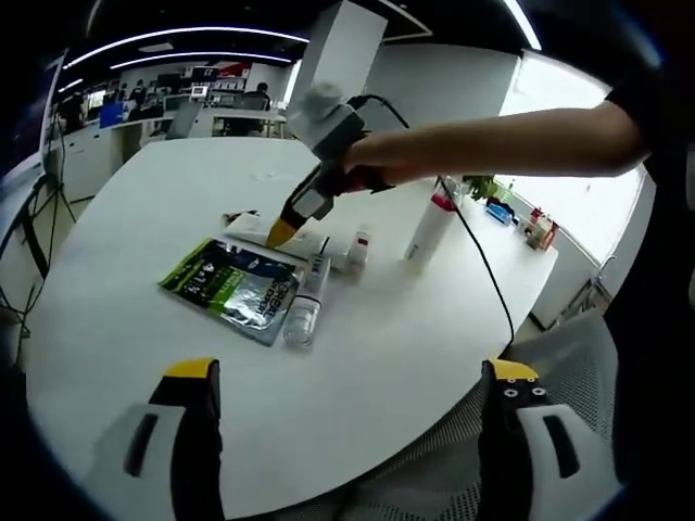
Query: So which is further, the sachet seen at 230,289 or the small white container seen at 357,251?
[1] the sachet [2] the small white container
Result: 2
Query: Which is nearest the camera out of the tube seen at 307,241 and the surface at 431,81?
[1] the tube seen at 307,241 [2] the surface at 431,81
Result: 1
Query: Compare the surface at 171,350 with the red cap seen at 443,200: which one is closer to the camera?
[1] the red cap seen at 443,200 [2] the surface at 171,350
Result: 2
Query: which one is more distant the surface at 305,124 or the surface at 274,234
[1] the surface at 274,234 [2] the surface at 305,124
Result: 1
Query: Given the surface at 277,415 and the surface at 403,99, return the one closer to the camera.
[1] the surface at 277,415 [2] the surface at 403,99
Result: 1
